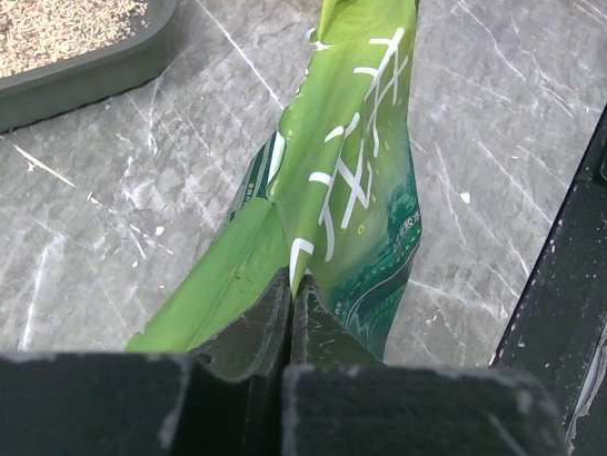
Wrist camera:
Query: Depth of point 62,347 from the viewer? (in cm) Round it.
Result: around 29 centimeters
Query: Is point 519,33 at less than 70 centimeters from the camera? (yes/no)
Result: yes
Query: What's the length of the vector from point 130,79 to point 62,347? (in cm) Round it.
Result: around 21 centimeters
Query: how far apart point 79,237 and point 519,33
(in cm) Round it.
Result: around 45 centimeters
